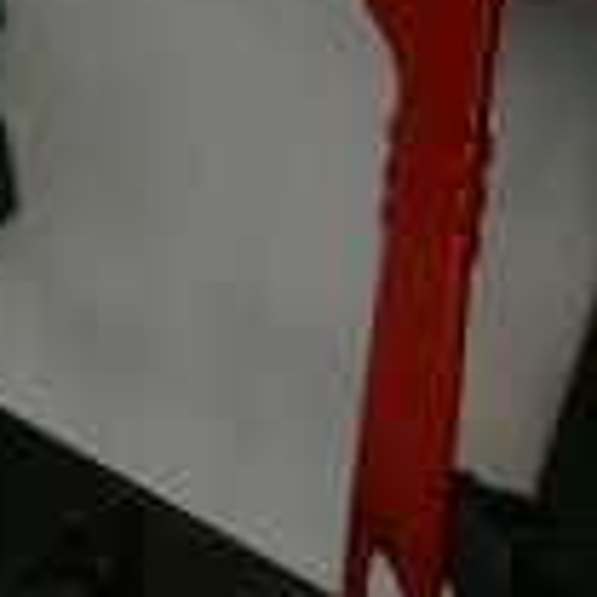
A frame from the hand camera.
How far away does the spot at 77,404 sit from the point where this was shot? Report lengths in centimeters. Round it. Number only. -> 27
From this vantage point, how far off is the spot at 88,479? Report lengths in centimeters. Round it. Number only. -> 29
Give the depth of the spot at 198,485 relative to the camera. Report lengths in centimeters. Round it. Number only. -> 26
What's the z-distance of the spot at 530,198 from the camera? Report lengths in centimeters. Round it. Number only. -> 19
Quick one: depth of the spot at 427,553? Report lengths in centimeters. Round it. Number only. -> 13
Who's closer to the camera, the spot at 370,462 or the spot at 83,169? -> spot at 370,462
